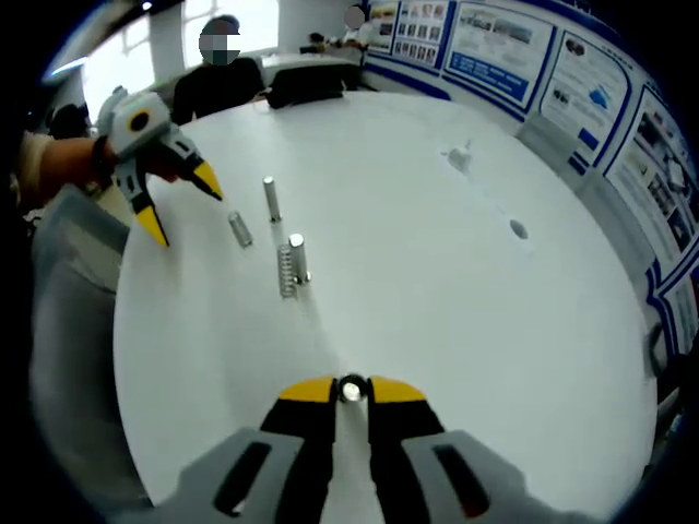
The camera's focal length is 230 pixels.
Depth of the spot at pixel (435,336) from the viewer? around 0.198 metres
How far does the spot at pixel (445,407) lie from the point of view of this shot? around 0.162 metres
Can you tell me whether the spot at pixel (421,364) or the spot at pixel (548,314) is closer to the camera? the spot at pixel (421,364)
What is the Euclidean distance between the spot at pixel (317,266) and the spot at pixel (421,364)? around 0.135 metres
